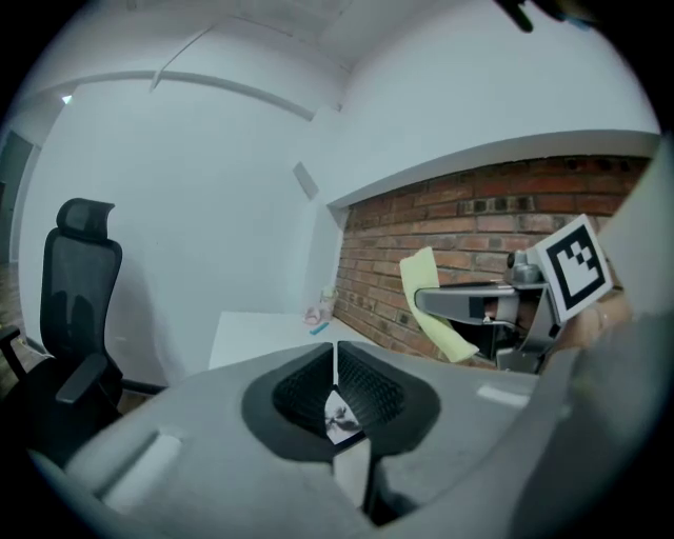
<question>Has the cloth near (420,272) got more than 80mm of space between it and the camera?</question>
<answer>yes</answer>
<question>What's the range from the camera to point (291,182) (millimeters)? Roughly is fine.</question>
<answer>914mm</answer>
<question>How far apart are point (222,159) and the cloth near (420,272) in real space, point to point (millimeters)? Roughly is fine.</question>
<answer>1102mm</answer>
